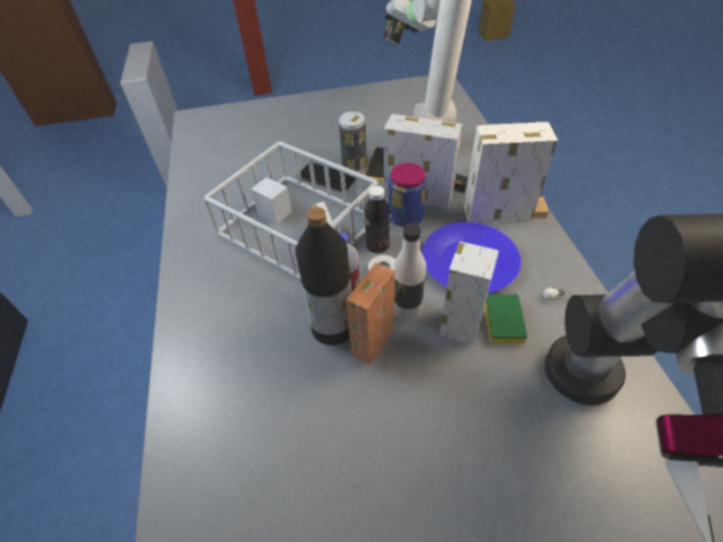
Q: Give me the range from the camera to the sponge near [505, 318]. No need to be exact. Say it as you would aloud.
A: ninety-four centimetres
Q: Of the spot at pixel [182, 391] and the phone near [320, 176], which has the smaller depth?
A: the spot at pixel [182, 391]
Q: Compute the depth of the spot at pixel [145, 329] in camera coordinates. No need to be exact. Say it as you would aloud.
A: one hundred ninety-two centimetres
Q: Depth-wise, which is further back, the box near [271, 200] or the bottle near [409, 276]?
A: the box
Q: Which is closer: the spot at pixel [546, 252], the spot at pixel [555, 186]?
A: the spot at pixel [546, 252]
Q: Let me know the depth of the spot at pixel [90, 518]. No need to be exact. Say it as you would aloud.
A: one hundred forty-six centimetres
